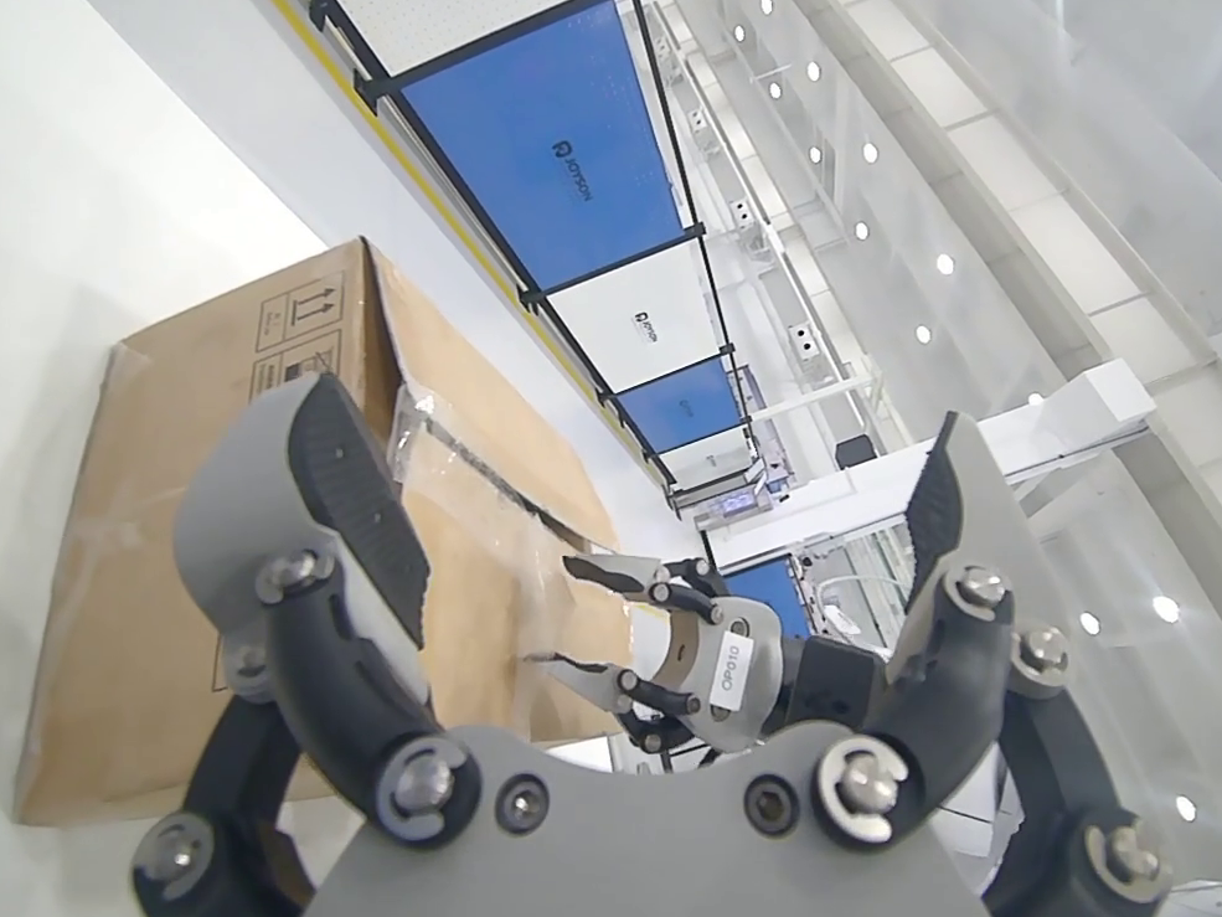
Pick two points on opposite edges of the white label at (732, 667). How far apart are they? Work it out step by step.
Actual size ≈ 3.5 cm
Edges: (724, 708), (740, 635)
Size in the image = √((740 - 724)² + (708 - 635)²) = 75 px
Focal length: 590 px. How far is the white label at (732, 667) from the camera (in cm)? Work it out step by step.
Depth = focal length × actual size / size in the image = 590 × 3.5 / 75 = 27.5 cm
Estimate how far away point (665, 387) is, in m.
4.638
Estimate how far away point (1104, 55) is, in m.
4.327
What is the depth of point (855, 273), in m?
7.381
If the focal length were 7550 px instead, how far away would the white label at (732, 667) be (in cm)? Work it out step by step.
Depth = focal length × actual size / size in the image = 7550 × 3.5 / 75 = 352.3 cm
